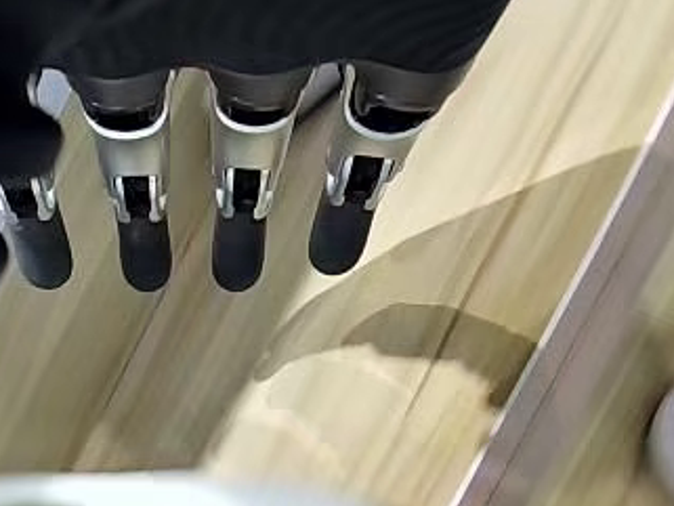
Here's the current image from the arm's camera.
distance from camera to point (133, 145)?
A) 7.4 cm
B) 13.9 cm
B
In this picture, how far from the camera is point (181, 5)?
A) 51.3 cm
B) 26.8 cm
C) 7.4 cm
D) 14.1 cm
C
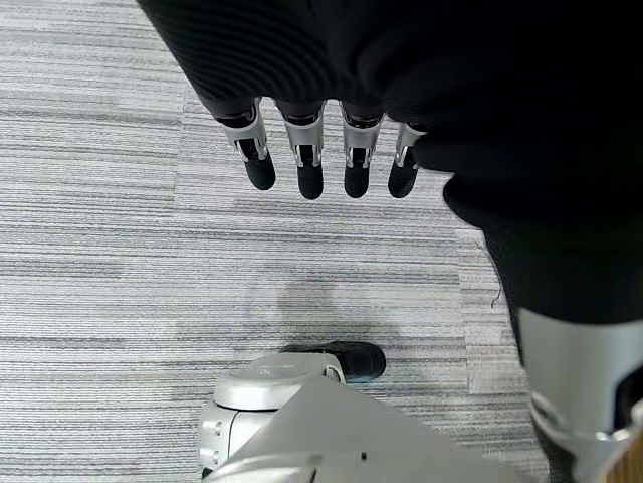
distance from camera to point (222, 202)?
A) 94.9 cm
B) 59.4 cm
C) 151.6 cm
B
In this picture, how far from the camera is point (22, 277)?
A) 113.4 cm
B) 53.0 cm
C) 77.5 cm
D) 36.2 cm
B
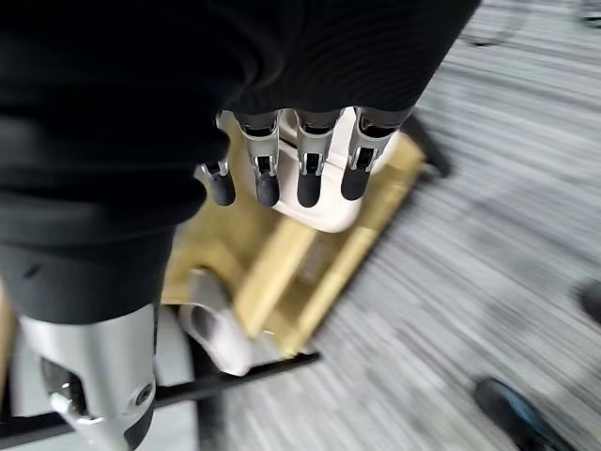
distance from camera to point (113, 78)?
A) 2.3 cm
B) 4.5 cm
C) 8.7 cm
B
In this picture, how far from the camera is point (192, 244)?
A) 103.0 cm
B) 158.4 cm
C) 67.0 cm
C
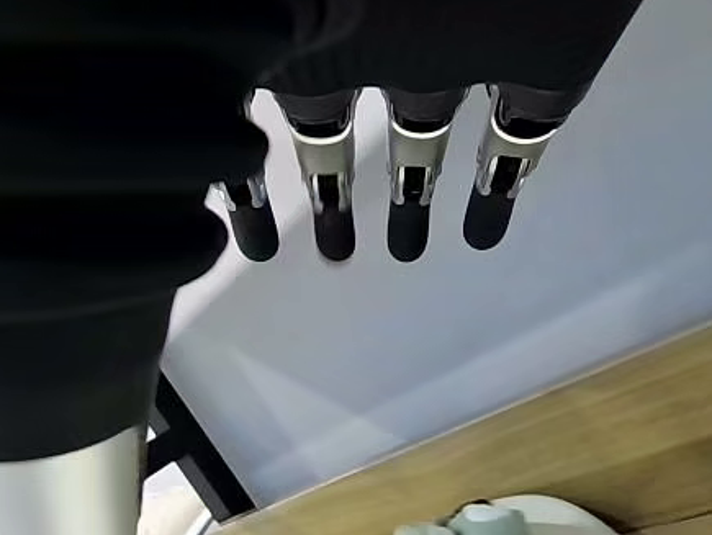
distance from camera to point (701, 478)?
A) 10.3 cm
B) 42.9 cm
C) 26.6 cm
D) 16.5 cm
C
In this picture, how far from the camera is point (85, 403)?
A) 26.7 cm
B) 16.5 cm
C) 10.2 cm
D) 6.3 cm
D
